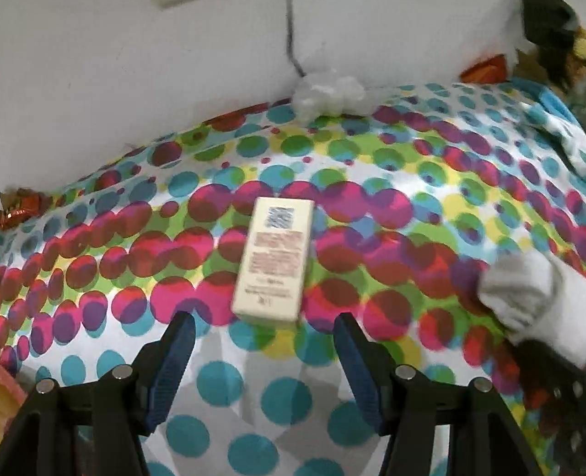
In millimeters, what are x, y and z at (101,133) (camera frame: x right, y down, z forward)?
(-165, -93, 191)

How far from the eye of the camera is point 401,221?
16.5 centimetres

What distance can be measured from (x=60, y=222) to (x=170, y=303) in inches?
5.86

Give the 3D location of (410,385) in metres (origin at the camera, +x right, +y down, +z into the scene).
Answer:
(0.036, 0.043, 0.069)

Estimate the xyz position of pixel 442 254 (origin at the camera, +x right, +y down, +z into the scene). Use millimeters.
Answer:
(90, 10, 152)

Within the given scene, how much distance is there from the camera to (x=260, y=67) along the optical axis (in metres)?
0.199

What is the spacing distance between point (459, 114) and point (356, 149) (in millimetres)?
129

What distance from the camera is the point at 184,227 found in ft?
0.564

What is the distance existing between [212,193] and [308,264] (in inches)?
3.30

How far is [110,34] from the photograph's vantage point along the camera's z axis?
0.128m

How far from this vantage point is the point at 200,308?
144 millimetres

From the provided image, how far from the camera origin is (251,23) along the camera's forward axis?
164 mm

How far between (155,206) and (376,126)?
18.3 centimetres

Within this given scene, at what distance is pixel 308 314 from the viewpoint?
14.1cm

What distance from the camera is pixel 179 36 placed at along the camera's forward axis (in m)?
0.153

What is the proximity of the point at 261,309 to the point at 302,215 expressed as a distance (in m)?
0.049

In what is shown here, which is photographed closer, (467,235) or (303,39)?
(467,235)

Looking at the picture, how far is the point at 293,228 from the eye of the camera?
132 millimetres

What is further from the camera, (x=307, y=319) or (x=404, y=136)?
(x=404, y=136)

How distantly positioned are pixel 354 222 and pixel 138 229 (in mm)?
144
